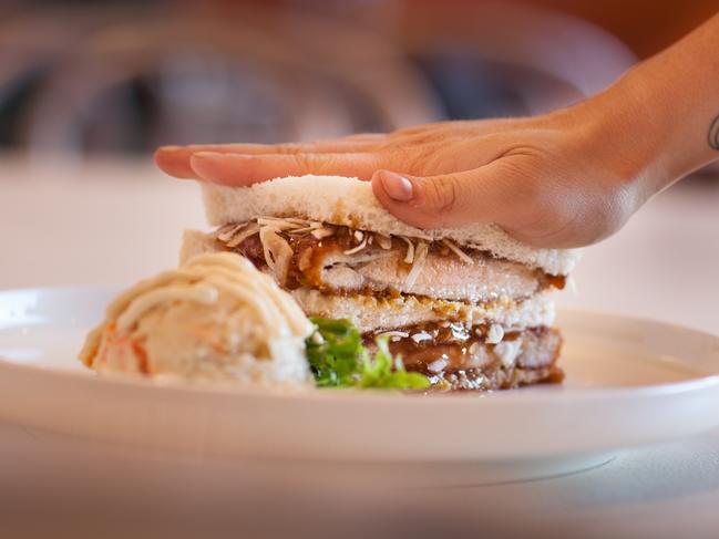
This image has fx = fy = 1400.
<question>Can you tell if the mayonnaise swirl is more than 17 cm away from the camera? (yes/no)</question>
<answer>Yes</answer>
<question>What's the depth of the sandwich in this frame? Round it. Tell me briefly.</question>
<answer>45 cm.</answer>
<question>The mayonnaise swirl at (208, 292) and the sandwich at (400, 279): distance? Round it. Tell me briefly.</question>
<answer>Roughly 10 cm in a straight line.</answer>
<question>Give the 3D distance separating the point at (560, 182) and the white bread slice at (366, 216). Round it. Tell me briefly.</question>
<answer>Close to 6 cm.</answer>
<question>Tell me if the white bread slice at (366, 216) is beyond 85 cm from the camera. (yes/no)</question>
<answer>No</answer>
